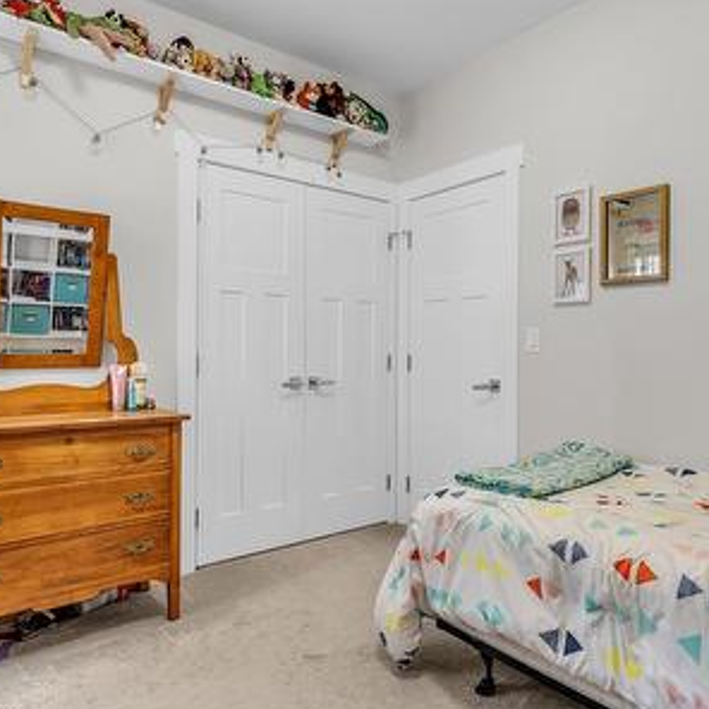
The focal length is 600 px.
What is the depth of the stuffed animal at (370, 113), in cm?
355.5
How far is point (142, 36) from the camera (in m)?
2.741
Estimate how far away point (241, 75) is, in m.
3.079
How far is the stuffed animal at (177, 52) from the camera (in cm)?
285.4
